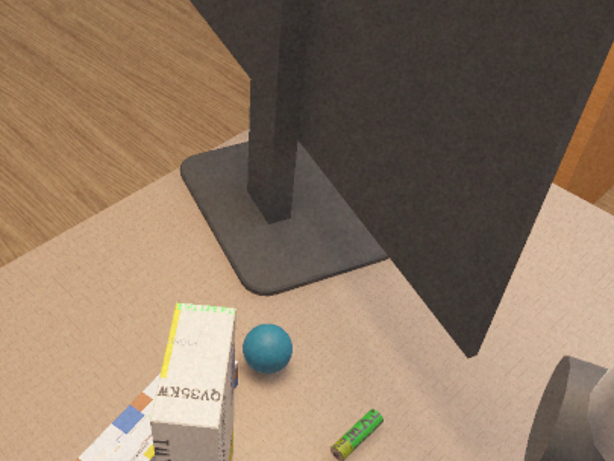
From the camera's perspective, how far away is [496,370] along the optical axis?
64.0cm

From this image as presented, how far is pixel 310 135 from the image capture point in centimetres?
65.2

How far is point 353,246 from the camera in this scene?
722 millimetres

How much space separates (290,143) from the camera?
0.673 metres

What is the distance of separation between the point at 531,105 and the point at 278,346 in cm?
29.0

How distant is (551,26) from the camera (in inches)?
14.49

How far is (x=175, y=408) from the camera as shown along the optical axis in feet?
1.238

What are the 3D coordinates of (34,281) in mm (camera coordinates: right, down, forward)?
(-262, 48, 666)

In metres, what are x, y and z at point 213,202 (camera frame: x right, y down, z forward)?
(-0.100, -0.029, 0.752)

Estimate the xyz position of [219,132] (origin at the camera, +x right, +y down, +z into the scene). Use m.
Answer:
(-0.259, -0.284, 2.093)

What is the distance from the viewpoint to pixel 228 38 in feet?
2.542

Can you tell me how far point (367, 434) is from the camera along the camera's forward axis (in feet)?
1.873

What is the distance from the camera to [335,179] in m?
0.628
